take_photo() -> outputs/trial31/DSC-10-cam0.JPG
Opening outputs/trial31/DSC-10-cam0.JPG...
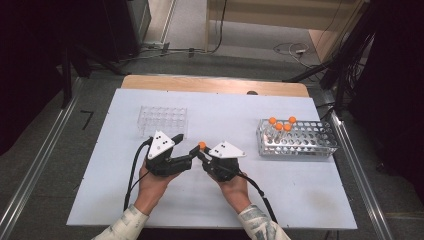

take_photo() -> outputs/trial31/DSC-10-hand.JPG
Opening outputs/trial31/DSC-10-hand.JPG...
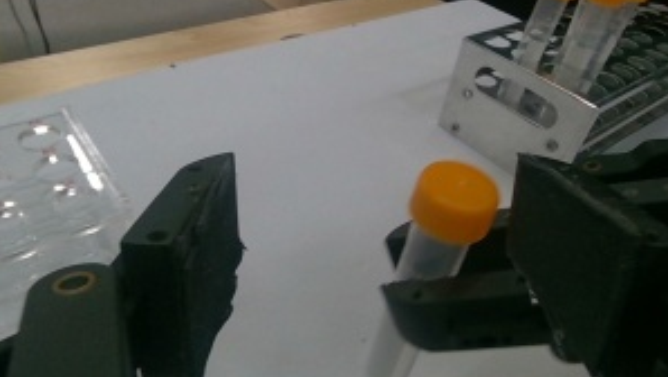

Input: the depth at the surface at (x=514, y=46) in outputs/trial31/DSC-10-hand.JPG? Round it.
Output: roughly 33 cm
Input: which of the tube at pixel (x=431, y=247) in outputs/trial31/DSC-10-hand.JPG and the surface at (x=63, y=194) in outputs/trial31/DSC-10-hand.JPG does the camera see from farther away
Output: the surface at (x=63, y=194) in outputs/trial31/DSC-10-hand.JPG
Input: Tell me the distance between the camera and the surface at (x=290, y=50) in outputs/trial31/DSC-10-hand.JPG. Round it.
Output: roughly 45 cm
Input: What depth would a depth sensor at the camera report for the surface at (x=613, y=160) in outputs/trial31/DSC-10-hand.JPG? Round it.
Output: roughly 15 cm
